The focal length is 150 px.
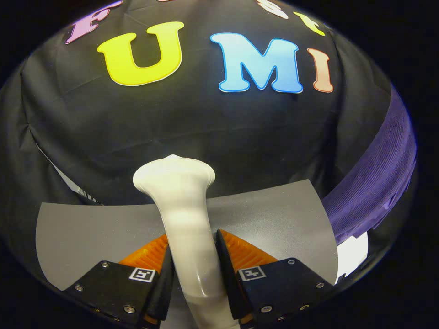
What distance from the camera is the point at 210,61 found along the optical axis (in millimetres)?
397

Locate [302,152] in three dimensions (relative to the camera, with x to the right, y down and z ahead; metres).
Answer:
(0.502, -0.080, 0.802)

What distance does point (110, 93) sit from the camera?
35.7 centimetres

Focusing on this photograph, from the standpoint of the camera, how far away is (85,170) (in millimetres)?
504

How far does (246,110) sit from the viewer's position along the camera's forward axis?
0.56m

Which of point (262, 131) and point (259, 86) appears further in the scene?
point (262, 131)

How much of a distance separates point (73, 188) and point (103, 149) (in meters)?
0.44

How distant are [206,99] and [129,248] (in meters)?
0.55

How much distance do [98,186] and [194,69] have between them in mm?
787

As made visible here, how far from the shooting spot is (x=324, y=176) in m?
0.83

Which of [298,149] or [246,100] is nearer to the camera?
[246,100]

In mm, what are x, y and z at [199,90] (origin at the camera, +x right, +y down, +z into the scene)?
(-58, -302, 471)

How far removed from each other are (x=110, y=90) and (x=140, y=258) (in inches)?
21.84

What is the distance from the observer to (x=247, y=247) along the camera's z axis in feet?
0.36

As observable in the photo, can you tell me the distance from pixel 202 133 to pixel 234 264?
566 mm

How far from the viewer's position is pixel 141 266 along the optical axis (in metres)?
0.07

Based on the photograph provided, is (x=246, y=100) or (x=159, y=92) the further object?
(x=246, y=100)

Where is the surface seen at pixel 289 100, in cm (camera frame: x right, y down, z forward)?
(31.3, -31.4, 54.0)

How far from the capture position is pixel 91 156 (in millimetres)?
479

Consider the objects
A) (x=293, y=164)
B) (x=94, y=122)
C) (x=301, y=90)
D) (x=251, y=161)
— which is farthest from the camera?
(x=293, y=164)

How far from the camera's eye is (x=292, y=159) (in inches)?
32.74

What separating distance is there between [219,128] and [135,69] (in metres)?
0.42

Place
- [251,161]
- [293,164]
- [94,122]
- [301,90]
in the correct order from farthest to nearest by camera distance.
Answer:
1. [293,164]
2. [251,161]
3. [301,90]
4. [94,122]
